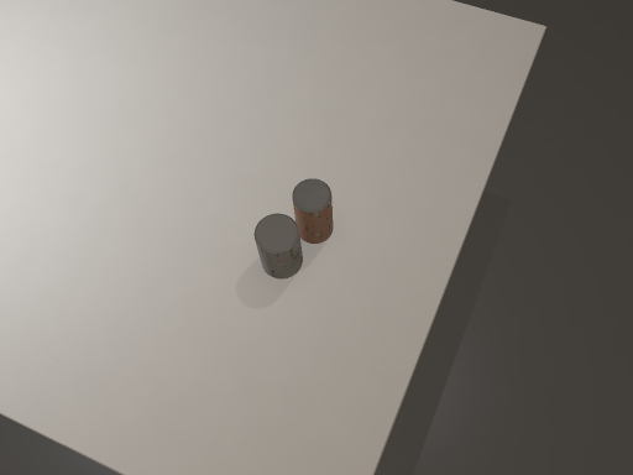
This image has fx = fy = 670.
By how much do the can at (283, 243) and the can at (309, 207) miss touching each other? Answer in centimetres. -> 1.6 cm
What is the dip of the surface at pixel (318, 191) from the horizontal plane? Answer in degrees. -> 0 degrees
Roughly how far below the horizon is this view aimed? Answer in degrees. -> 62 degrees
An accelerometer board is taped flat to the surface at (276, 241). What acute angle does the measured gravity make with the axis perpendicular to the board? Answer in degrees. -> 0 degrees
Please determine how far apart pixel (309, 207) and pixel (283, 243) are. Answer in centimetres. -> 7.4 cm
